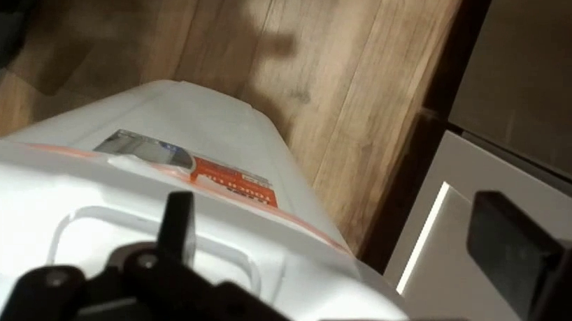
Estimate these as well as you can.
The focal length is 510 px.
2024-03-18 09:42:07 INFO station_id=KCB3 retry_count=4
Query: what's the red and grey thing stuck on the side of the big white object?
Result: a printed label
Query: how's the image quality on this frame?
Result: It's dim and a bit soft, with the white surfaces looking washed out in places.
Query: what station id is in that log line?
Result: The station id is KCB3.
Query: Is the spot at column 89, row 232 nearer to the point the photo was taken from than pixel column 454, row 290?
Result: yep
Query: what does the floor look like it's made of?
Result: wood or wood-look planks
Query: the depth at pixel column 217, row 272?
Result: 20.4 centimeters
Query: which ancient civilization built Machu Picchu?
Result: the Inca
